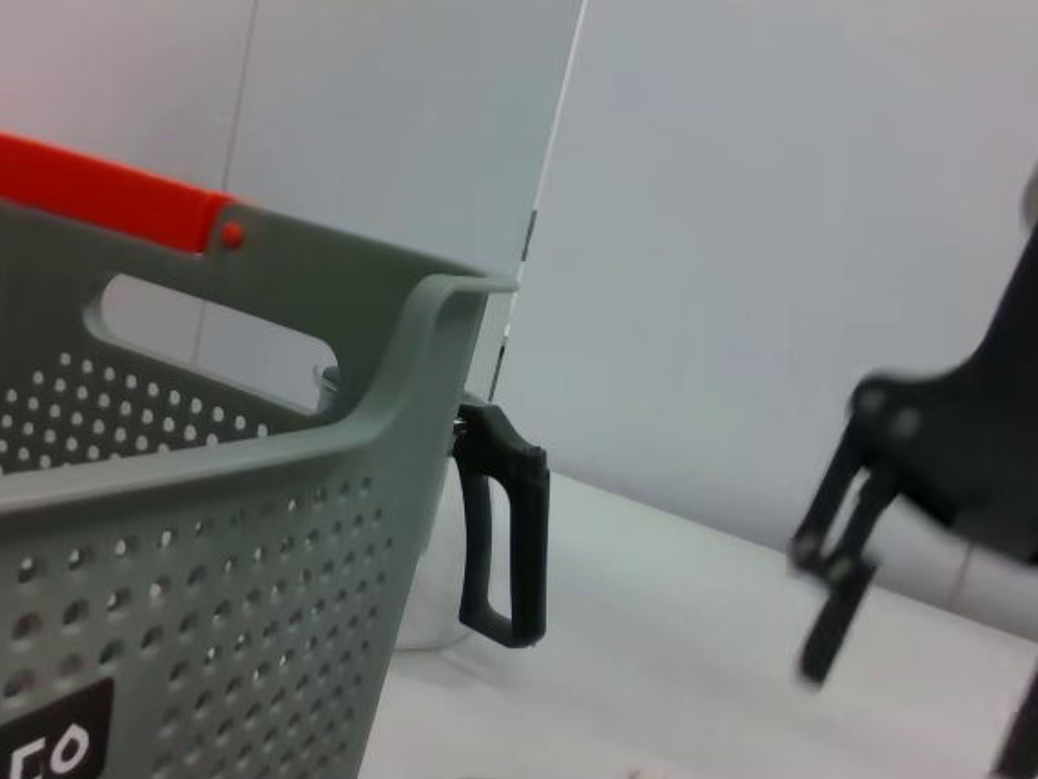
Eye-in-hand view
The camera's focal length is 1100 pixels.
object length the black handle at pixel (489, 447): 107 mm
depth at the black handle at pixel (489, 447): 488 mm
